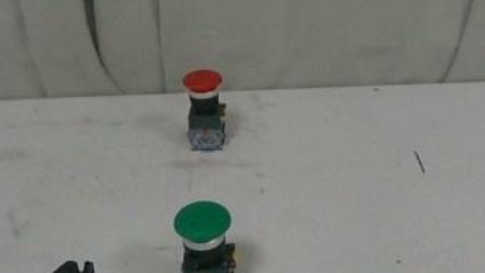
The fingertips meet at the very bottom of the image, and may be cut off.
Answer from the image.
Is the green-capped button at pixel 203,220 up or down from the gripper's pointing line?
Down
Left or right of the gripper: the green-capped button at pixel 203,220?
Left
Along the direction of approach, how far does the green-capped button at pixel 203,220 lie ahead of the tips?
0.238 m
